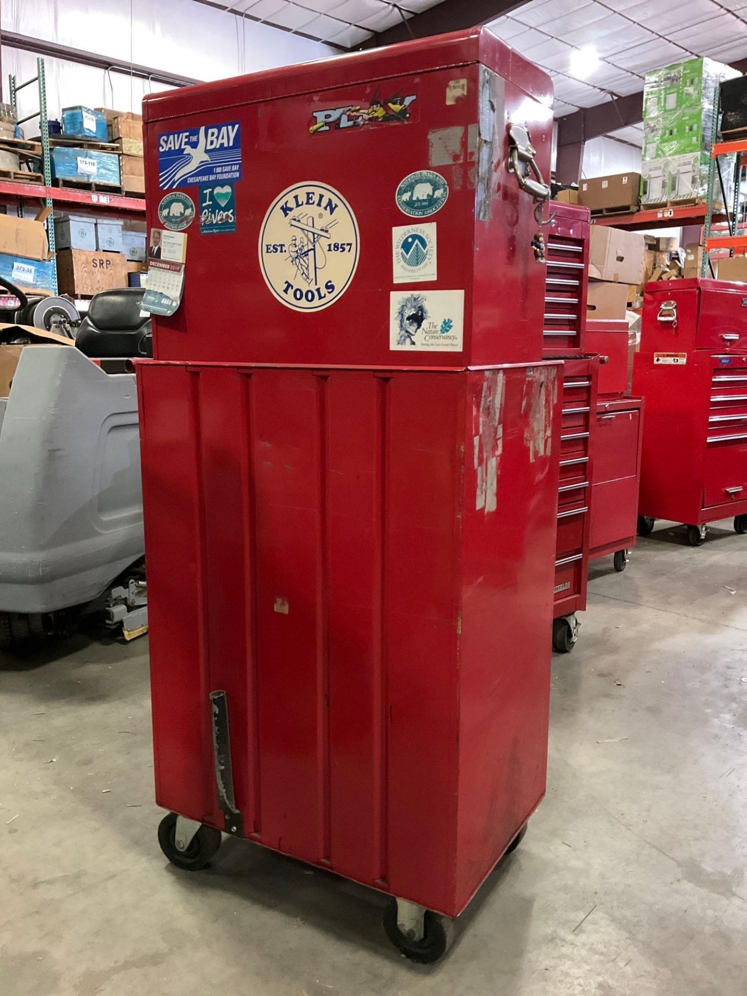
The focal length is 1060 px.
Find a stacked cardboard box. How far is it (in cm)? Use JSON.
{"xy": [612, 271], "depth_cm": 416.0}
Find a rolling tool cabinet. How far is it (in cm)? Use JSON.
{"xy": [354, 467], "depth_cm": 173.0}
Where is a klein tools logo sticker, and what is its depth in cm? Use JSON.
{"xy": [309, 246], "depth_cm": 173.0}
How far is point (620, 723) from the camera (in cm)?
277.8
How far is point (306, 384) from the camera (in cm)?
175.2
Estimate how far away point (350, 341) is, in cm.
171.0
